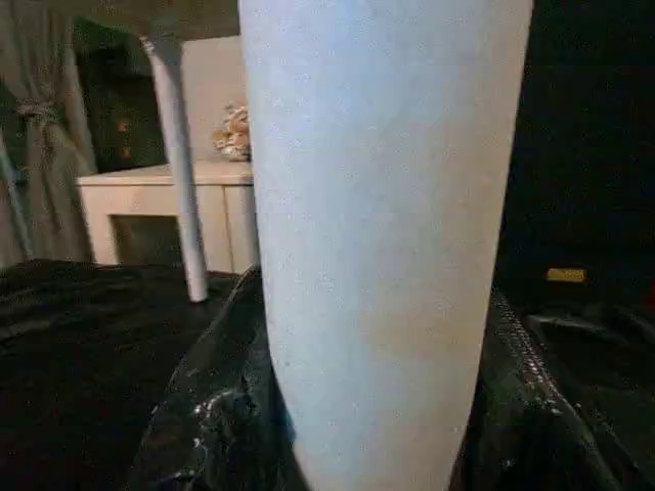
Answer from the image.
Prompt: The leg located at (379, 235) is how far from point (389, 103)?
Response: about 0.017 m

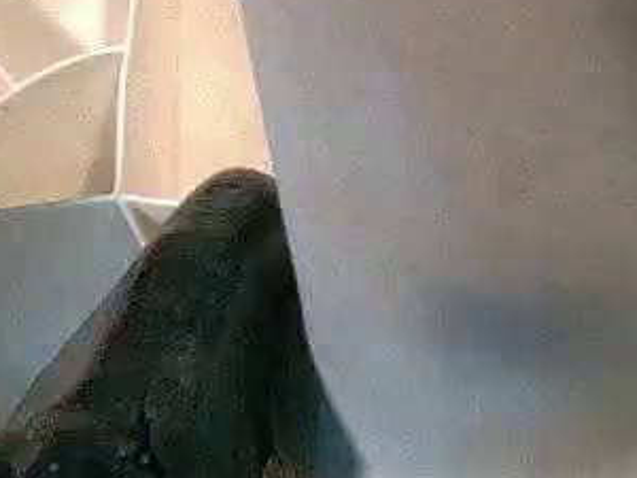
Prompt: Point (419, 253) is how far from point (385, 332)?
Response: about 0.011 m

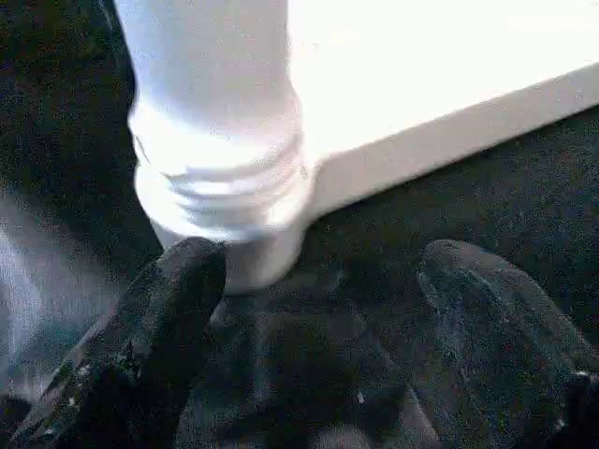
Prompt: Point (251, 340) is how far from point (454, 175)?
Response: about 0.125 m

